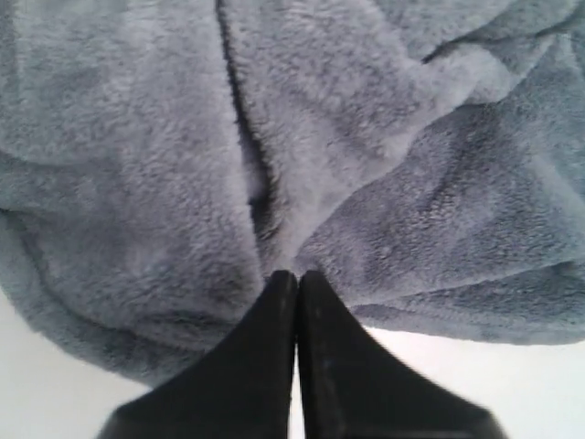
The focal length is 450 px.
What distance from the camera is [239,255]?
0.154 m

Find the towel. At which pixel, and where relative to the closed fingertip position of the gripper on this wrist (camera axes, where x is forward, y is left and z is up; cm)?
(303, 147), offset (3.3, -0.2, 5.2)

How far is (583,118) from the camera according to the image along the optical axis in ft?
0.725

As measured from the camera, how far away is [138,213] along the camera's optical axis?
16.7cm

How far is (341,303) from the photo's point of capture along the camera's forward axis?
0.097 m

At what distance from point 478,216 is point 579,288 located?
2.59 inches

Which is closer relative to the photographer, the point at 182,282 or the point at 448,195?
the point at 182,282

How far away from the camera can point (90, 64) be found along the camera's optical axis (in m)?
0.143

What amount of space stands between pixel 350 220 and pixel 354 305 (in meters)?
0.044

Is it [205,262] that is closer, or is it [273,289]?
[273,289]

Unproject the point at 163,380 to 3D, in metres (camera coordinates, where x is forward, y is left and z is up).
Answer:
(0.162, 0.046, -0.064)

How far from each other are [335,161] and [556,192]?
108 mm

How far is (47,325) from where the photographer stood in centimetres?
17.0

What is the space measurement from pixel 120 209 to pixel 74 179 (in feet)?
0.107

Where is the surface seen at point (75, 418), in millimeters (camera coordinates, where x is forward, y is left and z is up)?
(256, 122, -122)

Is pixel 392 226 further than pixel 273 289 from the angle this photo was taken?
Yes

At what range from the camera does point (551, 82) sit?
0.221m

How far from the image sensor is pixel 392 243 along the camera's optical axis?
21.3 centimetres
